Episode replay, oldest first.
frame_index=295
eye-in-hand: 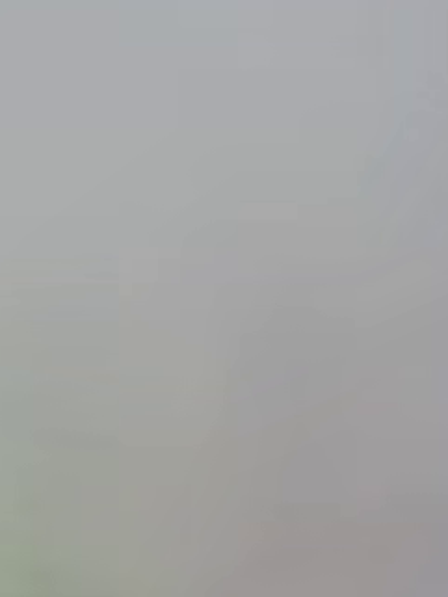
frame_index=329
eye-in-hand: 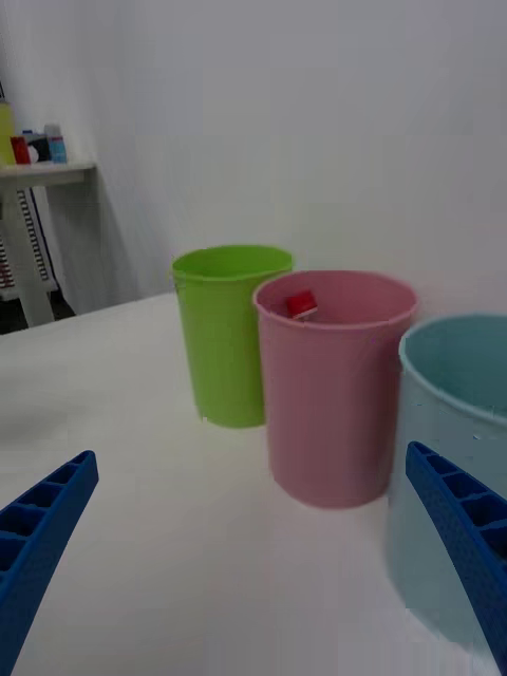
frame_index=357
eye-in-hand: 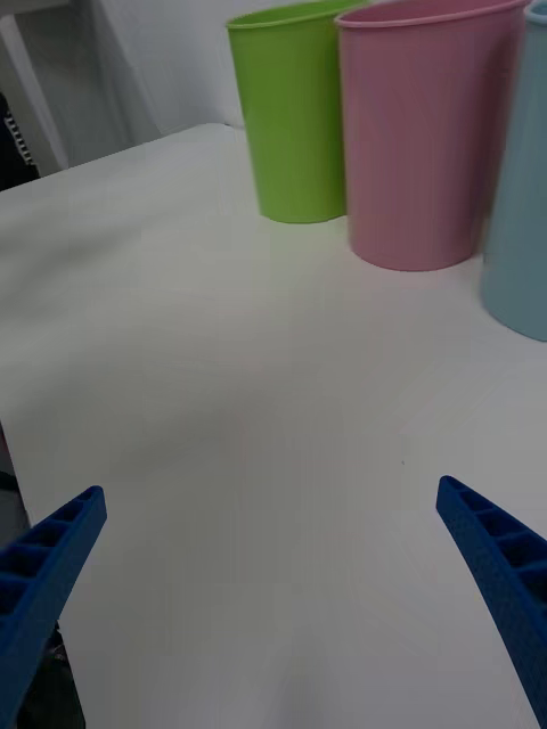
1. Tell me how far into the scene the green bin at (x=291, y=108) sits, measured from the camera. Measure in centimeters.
about 50.3 centimeters
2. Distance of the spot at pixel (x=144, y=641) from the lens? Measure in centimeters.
about 25.0 centimeters
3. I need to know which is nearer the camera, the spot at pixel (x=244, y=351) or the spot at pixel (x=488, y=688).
the spot at pixel (x=488, y=688)
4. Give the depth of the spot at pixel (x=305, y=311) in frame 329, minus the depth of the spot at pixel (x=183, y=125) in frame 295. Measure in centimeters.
20.7 centimeters
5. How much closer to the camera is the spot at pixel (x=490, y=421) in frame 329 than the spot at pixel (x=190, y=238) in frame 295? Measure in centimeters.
5.1 centimeters
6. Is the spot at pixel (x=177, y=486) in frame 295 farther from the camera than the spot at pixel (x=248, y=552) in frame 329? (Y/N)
N
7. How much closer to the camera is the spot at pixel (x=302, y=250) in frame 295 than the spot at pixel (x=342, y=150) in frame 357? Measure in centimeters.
28.3 centimeters
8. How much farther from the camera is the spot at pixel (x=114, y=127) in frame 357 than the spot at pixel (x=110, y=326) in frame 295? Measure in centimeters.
133.6 centimeters
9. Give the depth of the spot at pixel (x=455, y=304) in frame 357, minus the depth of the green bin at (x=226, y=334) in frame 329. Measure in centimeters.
-9.1 centimeters
